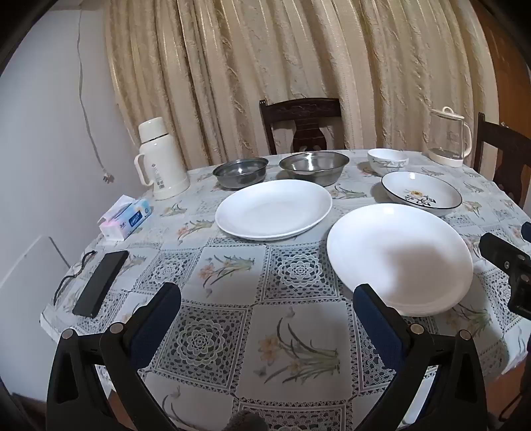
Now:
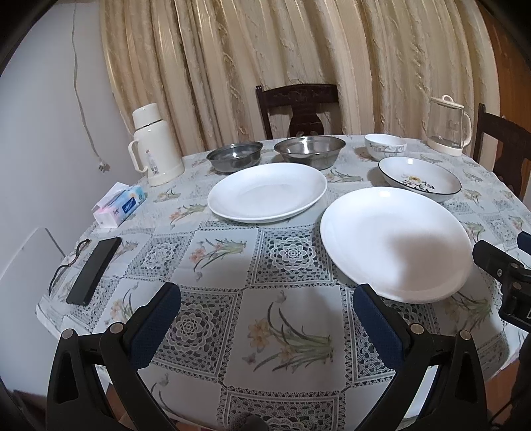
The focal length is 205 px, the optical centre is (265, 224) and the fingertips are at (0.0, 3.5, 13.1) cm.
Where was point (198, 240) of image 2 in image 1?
[207, 256]
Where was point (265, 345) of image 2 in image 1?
[275, 359]
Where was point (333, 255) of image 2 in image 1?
[339, 272]
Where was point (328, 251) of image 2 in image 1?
[334, 268]
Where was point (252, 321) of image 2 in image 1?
[262, 336]
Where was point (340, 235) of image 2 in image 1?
[345, 252]
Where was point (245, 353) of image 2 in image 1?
[256, 366]
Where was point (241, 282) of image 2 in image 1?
[251, 299]
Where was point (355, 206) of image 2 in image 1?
[359, 223]
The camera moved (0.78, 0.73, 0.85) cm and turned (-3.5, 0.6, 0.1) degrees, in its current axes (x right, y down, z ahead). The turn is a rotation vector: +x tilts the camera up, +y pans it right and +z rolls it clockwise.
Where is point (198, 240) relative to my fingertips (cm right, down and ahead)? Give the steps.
Same point in image 1: (207, 256)
Lens distortion: small
Without the rotation = (207, 256) rotated by (3.5, -0.6, -0.1) degrees = (205, 243)
Disparity in x = 205 - 198 = 7 px, too small to triangulate
Depth ≈ 29.6 cm
Right of the camera ≈ -10.1 cm
Down from the camera ≈ 2.3 cm
From the fingertips = (right, down, depth) - fingertips = (-10.1, 2.3, 29.6) - (0.0, 3.5, 13.1) = (-10.1, -1.2, 16.5) cm
Is that point where the fingertips would close? no
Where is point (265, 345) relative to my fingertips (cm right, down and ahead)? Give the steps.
Same point in image 1: (275, 359)
Lens distortion: too large to triangulate
Depth ≈ 15.8 cm
Right of the camera ≈ -0.1 cm
Down from the camera ≈ 10.7 cm
From the fingertips = (right, down, depth) - fingertips = (-0.1, 10.7, 15.8) - (0.0, 3.5, 13.1) = (-0.1, 7.2, 2.7) cm
Is that point where the fingertips would close? no
